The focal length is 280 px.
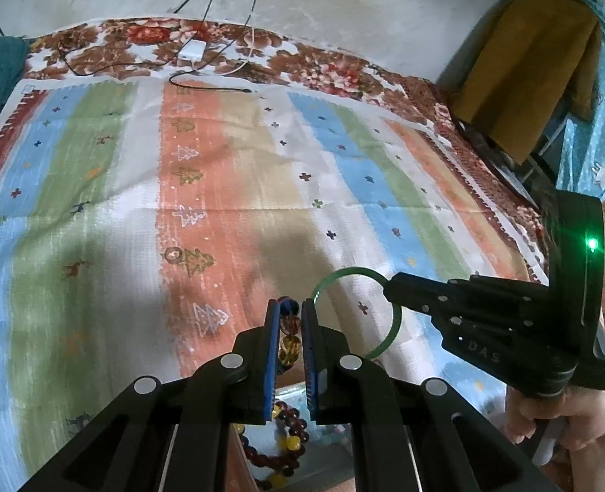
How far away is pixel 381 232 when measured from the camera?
443 mm

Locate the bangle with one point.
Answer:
(353, 300)

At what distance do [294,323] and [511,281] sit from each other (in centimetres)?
18.0

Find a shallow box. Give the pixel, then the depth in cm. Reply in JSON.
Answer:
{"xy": [331, 477], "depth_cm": 20.0}

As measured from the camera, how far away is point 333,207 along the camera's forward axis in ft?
1.425

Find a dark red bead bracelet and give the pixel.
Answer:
(281, 445)

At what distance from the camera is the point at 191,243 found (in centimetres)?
30.7

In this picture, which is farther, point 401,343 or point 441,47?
point 441,47

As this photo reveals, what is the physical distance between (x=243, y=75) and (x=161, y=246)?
56.9 centimetres

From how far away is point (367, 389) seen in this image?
65mm

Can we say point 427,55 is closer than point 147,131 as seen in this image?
No

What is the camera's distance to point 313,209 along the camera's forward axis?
1.368ft

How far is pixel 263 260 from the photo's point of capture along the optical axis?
13.10 inches

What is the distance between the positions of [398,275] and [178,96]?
0.527 metres

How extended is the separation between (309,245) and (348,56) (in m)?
0.945

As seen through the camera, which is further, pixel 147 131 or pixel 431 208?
pixel 431 208

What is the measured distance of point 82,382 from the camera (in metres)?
0.166

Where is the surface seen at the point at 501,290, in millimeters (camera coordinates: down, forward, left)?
(33, 168, -149)

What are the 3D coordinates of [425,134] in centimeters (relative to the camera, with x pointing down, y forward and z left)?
(-42.1, 92.9, -47.4)

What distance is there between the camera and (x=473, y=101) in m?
0.985
